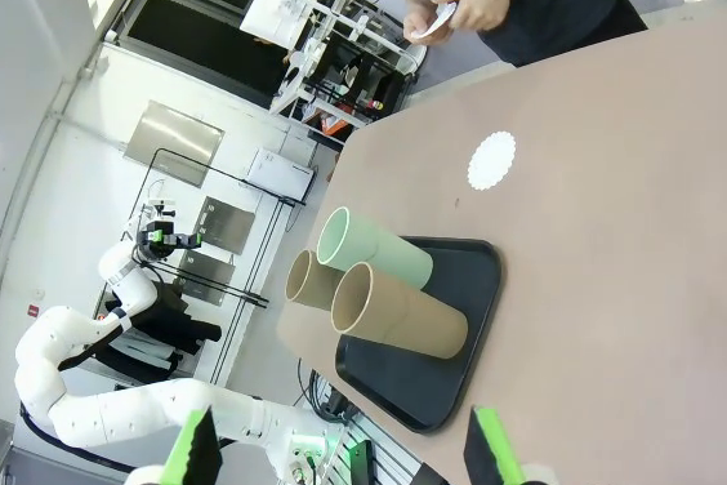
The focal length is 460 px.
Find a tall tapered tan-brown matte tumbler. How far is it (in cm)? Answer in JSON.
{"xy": [375, 307], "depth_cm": 49.6}
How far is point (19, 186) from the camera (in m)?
3.688
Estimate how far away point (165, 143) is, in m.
4.195
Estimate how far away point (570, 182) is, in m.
0.479
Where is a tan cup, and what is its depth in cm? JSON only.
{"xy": [312, 281], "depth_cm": 68.6}
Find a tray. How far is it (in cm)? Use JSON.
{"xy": [419, 387], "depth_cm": 61.3}
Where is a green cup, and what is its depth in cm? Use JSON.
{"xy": [353, 239], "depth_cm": 61.1}
